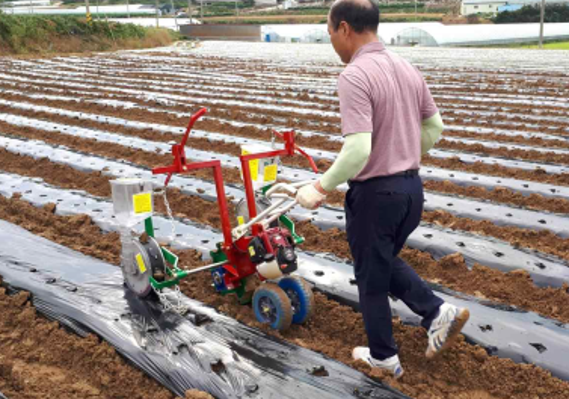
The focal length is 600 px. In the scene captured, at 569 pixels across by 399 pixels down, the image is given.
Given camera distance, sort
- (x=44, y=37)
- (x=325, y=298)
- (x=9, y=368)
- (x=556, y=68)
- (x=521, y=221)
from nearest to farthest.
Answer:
1. (x=9, y=368)
2. (x=325, y=298)
3. (x=521, y=221)
4. (x=556, y=68)
5. (x=44, y=37)

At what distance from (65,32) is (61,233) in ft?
72.9

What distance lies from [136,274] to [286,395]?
1210 mm

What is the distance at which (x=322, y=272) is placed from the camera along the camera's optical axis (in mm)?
3494

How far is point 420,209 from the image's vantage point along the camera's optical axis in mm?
2337

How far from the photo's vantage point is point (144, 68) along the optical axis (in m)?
17.0

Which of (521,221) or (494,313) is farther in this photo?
(521,221)

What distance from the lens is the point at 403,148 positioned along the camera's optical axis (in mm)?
2220

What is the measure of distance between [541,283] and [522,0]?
48.0 meters

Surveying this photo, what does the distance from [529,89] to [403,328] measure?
9.59m

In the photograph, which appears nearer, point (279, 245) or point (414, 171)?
point (414, 171)

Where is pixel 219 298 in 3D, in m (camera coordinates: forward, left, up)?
(3.32, 0.35, -0.54)

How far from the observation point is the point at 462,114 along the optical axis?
28.4ft

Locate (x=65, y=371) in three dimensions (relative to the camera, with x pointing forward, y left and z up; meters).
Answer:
(2.75, 0.96, -0.76)

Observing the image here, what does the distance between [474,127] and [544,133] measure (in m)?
0.90

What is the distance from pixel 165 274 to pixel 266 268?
0.59m

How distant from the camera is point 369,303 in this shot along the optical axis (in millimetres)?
2398

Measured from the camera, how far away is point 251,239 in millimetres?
2896

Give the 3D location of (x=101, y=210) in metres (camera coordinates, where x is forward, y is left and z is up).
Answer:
(4.76, 1.39, -0.09)

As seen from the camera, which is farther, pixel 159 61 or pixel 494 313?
pixel 159 61

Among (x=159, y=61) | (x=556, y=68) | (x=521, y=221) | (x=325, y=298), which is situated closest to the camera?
(x=325, y=298)

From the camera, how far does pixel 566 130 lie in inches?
281

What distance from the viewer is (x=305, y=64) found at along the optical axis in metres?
18.4
